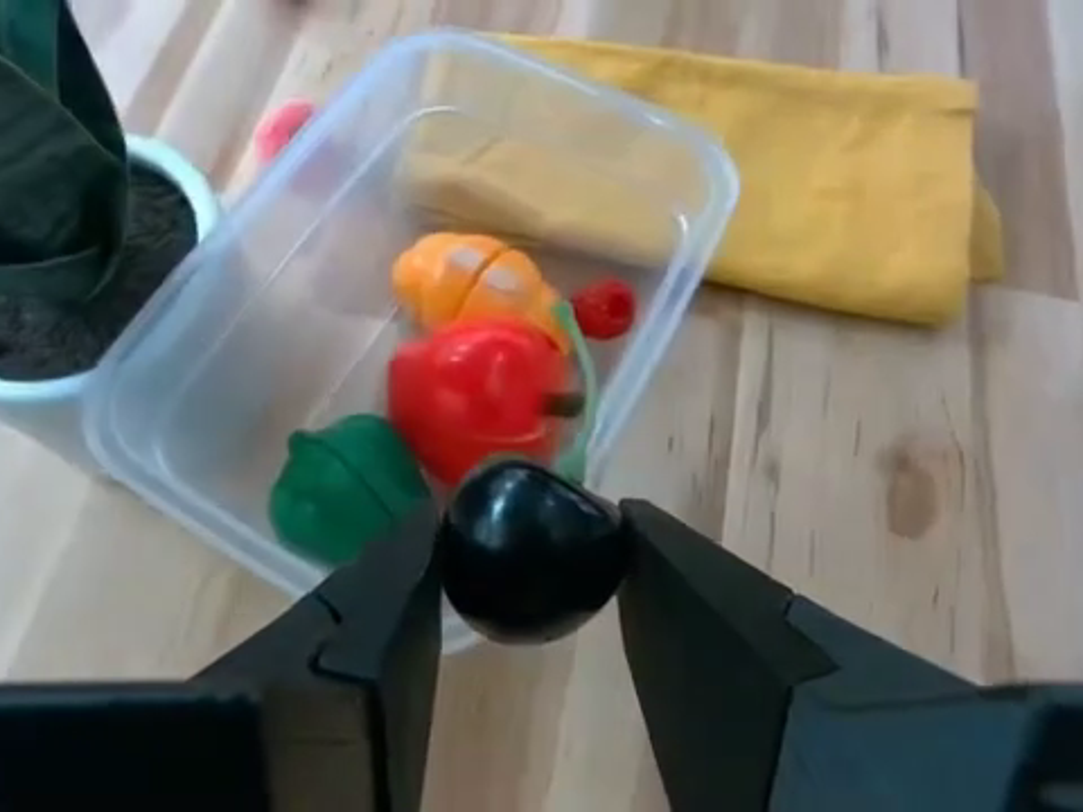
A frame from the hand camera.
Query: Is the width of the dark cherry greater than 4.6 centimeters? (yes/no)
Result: no
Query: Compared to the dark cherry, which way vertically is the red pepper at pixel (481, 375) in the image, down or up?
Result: up
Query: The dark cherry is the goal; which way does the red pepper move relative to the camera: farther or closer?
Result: closer
